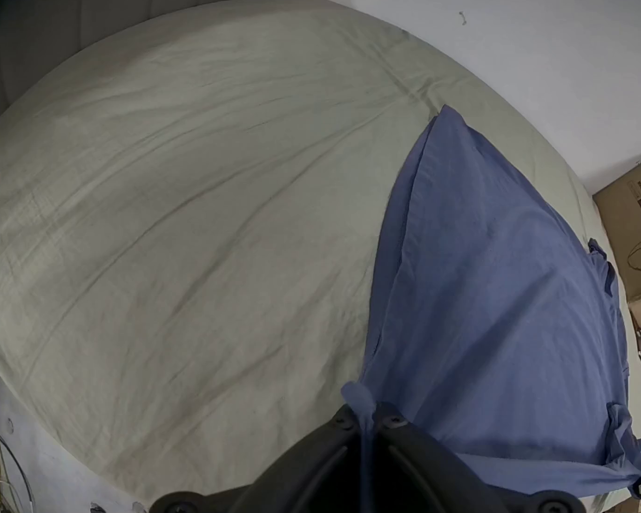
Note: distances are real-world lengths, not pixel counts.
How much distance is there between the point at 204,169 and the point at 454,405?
0.244 metres

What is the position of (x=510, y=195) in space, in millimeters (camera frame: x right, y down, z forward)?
(252, -93, 292)

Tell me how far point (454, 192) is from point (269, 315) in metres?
0.220

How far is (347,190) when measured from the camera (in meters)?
0.206

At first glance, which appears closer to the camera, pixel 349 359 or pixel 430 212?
pixel 349 359

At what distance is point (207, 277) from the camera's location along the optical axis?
0.146 m

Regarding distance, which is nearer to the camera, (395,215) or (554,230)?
(395,215)

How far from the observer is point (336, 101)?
0.273 meters

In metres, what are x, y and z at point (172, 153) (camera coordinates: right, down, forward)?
(-0.117, -0.083, 0.182)

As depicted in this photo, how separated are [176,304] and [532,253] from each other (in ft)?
1.178

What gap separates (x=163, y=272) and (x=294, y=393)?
10.1 centimetres

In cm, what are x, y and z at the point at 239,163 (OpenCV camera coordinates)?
(-6.3, -7.1, 19.1)

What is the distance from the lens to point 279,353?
13.7 centimetres

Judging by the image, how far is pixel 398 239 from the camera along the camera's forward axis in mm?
199

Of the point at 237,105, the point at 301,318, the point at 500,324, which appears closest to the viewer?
the point at 301,318

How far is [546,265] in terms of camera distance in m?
0.254

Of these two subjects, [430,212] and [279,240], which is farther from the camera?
[430,212]

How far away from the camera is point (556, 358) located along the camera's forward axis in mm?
194

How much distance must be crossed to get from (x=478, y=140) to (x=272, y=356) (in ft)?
1.357

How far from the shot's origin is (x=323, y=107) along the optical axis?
0.847 ft

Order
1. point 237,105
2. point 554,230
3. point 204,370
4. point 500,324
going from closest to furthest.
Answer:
1. point 204,370
2. point 500,324
3. point 237,105
4. point 554,230

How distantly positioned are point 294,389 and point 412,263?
4.89 inches

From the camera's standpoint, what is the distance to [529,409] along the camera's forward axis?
0.156 m
